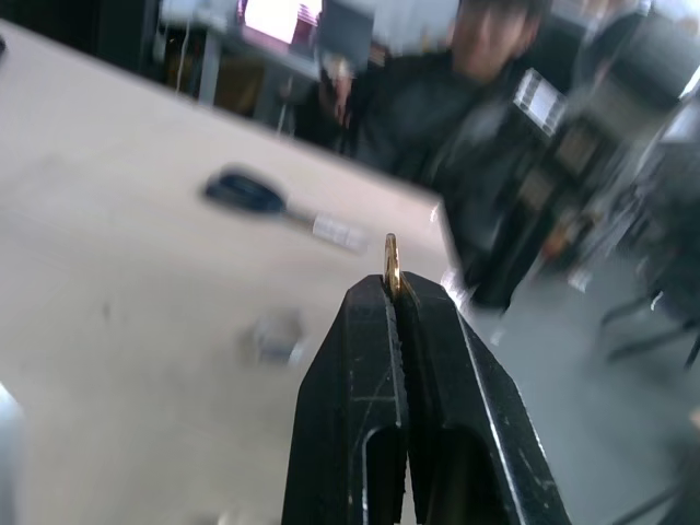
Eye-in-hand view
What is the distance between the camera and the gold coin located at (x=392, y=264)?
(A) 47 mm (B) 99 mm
(B) 99 mm
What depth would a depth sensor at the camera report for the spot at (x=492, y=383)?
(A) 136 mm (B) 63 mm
(B) 63 mm
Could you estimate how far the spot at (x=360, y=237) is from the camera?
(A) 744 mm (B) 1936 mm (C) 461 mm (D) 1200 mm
(C) 461 mm
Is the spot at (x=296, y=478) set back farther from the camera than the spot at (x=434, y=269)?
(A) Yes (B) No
(B) No
